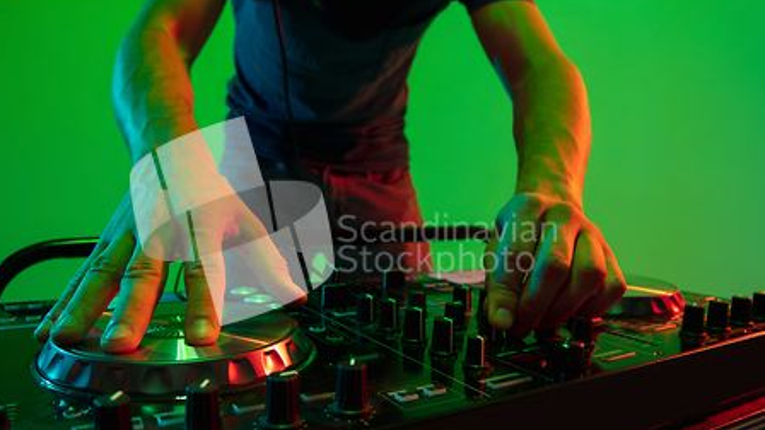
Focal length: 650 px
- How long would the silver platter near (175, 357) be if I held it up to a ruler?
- 15.3 cm
